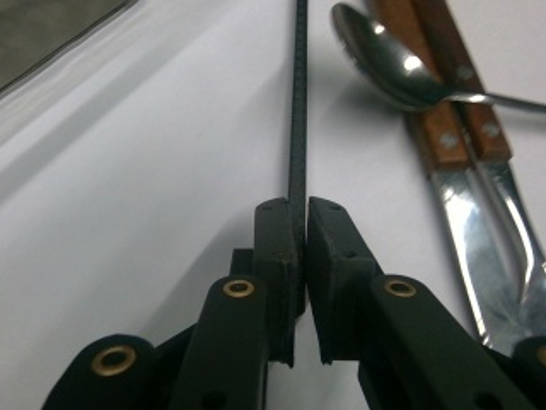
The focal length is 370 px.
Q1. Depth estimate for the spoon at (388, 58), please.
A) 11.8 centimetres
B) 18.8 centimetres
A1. A) 11.8 centimetres

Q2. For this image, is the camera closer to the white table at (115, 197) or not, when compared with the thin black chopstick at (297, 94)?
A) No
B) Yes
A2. B) Yes

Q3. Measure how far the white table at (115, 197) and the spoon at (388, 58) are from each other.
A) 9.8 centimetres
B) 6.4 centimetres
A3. A) 9.8 centimetres

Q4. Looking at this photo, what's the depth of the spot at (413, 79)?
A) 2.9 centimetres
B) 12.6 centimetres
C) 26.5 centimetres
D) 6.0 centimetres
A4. B) 12.6 centimetres

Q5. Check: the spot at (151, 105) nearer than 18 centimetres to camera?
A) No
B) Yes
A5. B) Yes

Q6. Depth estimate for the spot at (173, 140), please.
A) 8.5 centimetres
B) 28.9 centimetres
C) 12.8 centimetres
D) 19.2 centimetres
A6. C) 12.8 centimetres

